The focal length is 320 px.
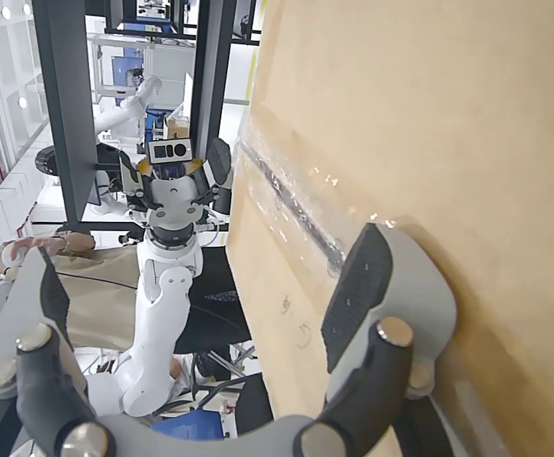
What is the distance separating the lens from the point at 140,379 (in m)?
0.53

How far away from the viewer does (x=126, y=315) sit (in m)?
0.87

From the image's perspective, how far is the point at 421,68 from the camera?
9.9 cm

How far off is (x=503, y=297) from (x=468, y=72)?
56 mm

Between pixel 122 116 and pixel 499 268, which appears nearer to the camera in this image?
pixel 499 268

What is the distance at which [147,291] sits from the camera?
47.6cm

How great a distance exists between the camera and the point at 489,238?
86 mm

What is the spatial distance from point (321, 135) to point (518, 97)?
8.5 centimetres

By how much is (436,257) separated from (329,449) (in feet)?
0.21

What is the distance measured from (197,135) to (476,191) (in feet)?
2.86

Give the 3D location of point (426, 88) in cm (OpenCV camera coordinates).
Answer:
(4.3, -4.0, 9.9)

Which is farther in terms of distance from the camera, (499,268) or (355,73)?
(355,73)

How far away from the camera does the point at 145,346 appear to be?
51.6cm

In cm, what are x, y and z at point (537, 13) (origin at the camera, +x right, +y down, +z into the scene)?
(5.6, -4.5, 7.1)

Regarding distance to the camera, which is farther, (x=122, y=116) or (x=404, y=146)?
(x=122, y=116)

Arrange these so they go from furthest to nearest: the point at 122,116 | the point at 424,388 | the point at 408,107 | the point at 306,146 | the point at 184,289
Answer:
the point at 122,116 > the point at 184,289 > the point at 306,146 > the point at 408,107 > the point at 424,388

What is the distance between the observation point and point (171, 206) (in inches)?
15.09

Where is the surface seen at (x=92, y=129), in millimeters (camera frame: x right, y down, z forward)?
(-526, -271, 828)

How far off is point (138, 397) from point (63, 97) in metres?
0.58

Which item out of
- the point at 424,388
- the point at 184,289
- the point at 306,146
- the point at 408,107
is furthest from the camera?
the point at 184,289

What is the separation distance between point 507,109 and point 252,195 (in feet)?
0.59

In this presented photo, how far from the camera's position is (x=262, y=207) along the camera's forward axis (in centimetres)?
22.8

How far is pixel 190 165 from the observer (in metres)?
0.43
